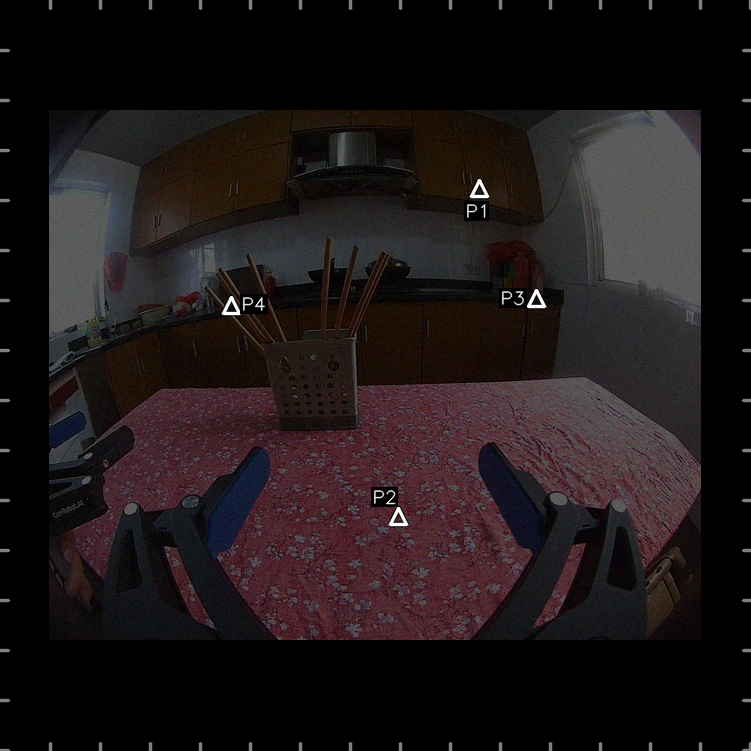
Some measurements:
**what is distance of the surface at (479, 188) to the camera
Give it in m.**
1.35 m

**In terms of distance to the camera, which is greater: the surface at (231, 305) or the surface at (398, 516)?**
The surface at (231, 305)

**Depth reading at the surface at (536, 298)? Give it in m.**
1.47 m

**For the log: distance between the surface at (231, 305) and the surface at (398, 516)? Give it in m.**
1.86 m

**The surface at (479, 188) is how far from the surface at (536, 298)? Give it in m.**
0.92 m

